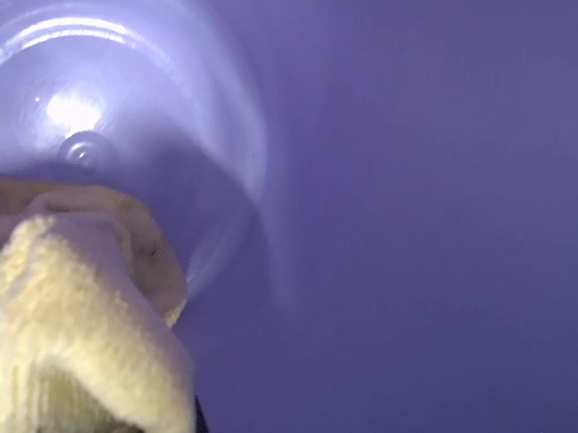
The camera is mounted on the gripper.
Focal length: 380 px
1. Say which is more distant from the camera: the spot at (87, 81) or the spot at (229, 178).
The spot at (229, 178)
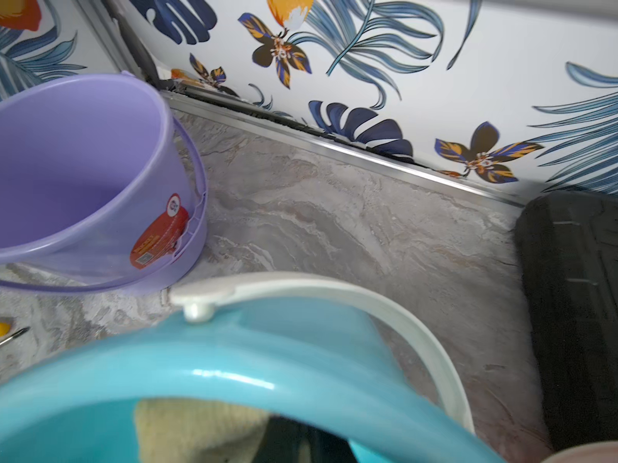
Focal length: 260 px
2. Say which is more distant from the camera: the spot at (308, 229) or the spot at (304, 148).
The spot at (304, 148)
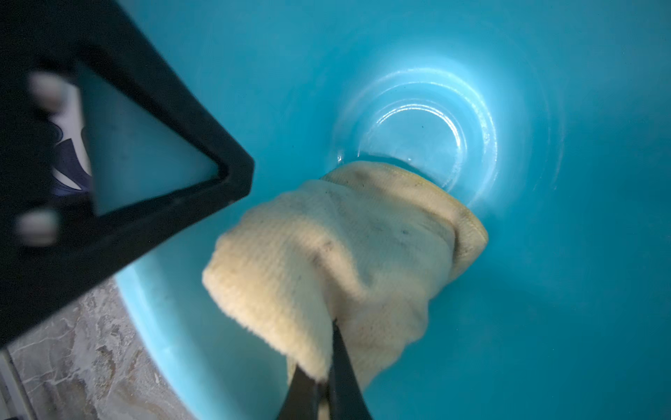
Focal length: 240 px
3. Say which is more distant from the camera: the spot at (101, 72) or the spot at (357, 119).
The spot at (357, 119)
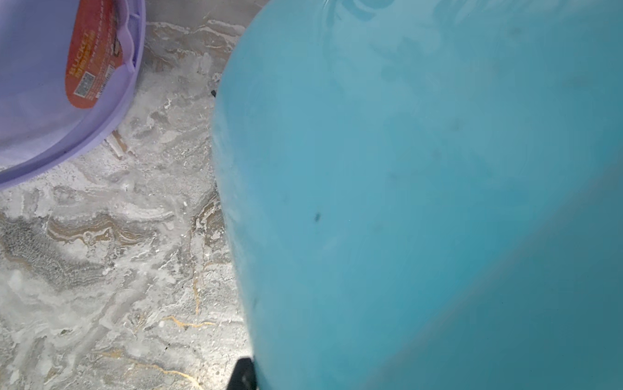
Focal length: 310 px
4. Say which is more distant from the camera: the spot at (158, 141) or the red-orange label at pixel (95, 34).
The spot at (158, 141)
